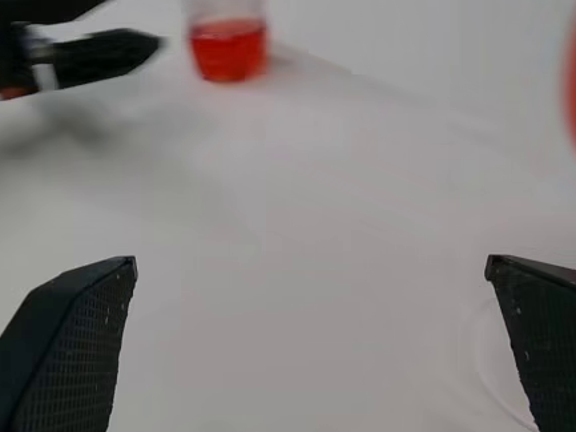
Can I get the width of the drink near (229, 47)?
Best guess: 5.7 cm.
